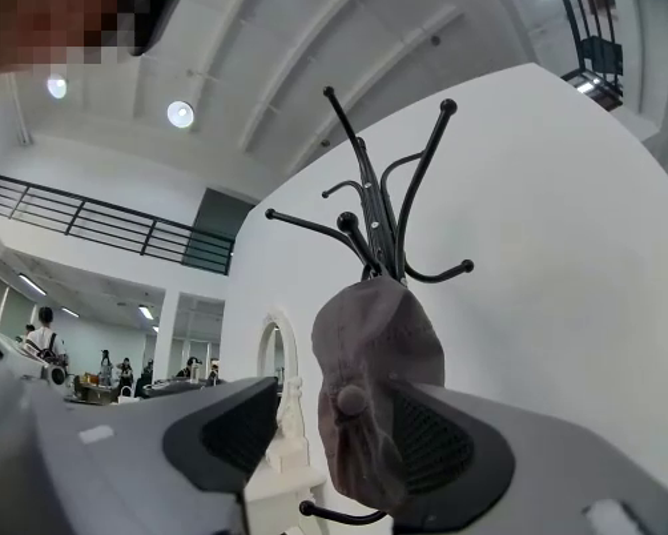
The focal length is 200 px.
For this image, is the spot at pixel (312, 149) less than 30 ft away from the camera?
yes
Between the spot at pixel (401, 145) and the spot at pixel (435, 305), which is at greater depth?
spot at pixel (401, 145)
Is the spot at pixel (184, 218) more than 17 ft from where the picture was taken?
no
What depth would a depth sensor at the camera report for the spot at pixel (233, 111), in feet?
12.3
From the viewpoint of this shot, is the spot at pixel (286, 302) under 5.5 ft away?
yes
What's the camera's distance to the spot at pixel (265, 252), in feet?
6.3
